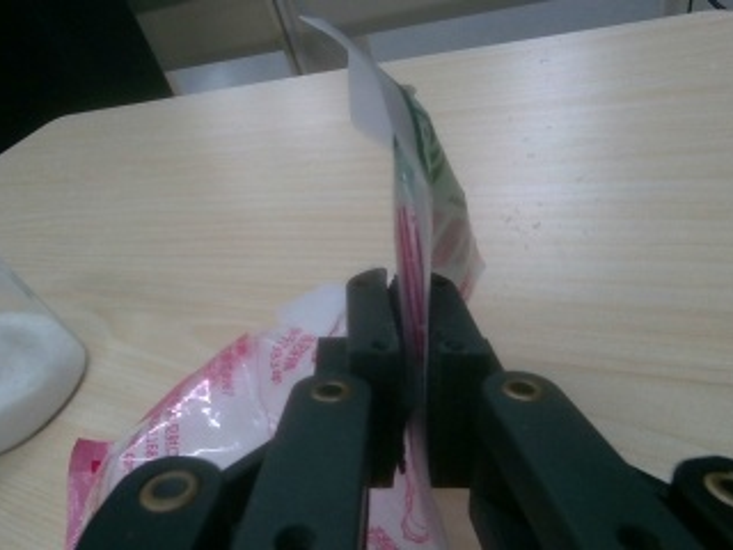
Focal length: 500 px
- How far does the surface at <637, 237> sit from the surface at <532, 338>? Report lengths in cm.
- I'd say 7.4 cm.
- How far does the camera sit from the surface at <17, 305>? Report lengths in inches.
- Somewhere near 8.9 in.
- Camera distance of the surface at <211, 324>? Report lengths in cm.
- Roughly 26.4 cm.
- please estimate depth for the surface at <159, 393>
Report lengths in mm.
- 237 mm or so.
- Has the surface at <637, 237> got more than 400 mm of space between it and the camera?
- no
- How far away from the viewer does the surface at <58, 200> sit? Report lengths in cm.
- 45.0 cm from the camera.
